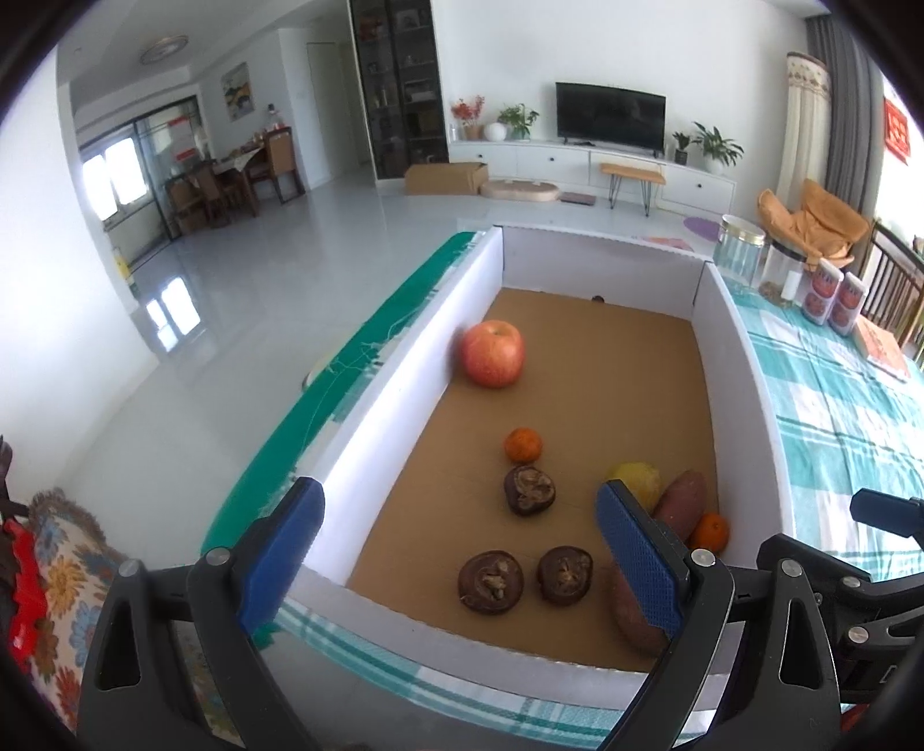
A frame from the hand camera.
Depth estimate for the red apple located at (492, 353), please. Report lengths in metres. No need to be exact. 0.34 m from the camera.
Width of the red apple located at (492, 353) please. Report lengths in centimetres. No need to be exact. roughly 6 cm
